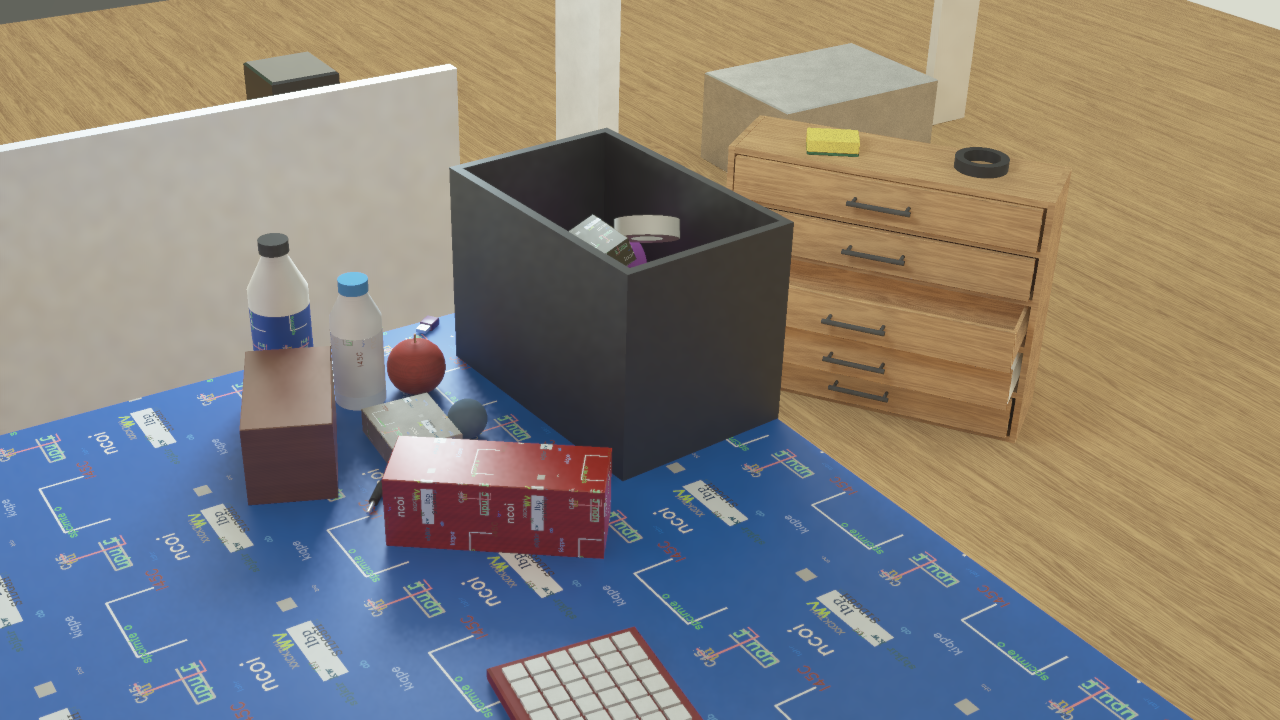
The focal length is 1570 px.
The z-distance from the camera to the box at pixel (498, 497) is 4 feet.
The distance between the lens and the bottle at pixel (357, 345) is 5 feet.
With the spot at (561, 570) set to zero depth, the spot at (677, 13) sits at 15 feet.
